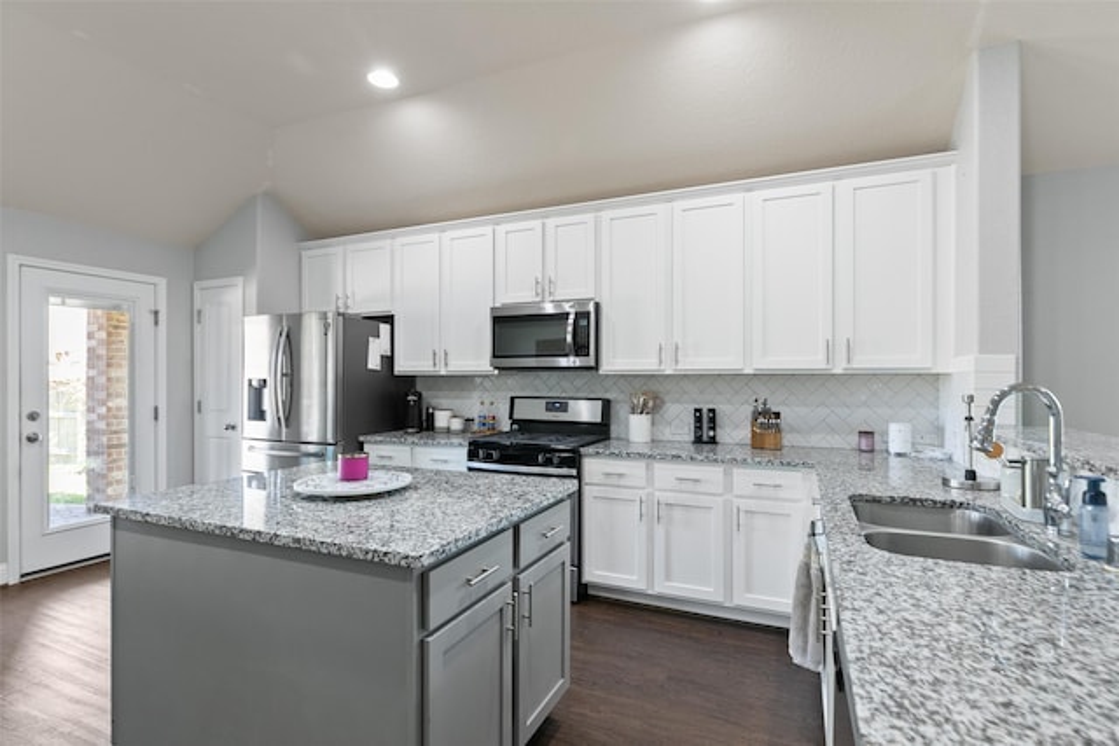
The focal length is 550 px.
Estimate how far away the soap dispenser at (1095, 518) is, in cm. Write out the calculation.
Edges: (1094, 475), (1094, 559)
Real size ≈ 19.3 cm
Apparent size = 559 - 475 = 84 px
Distance from the camera = focal length × real size / apparent size = 550 × 19.3 / 84 = 126.4 cm
